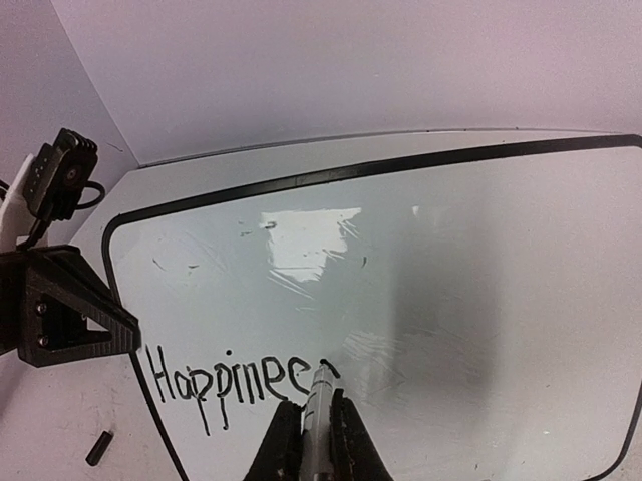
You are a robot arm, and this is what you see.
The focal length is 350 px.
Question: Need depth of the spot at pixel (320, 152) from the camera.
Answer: Approximately 54.5 cm.

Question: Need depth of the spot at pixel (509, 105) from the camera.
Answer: Approximately 46.0 cm.

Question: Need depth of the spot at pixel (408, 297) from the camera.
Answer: Approximately 14.2 cm.

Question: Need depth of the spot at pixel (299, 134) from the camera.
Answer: Approximately 62.8 cm.

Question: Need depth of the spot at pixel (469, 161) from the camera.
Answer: Approximately 12.7 cm.

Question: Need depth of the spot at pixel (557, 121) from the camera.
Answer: Approximately 44.5 cm.

